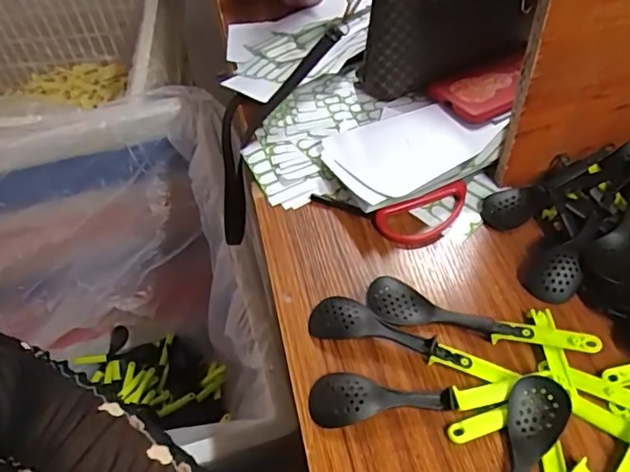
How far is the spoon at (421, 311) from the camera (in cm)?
42.0
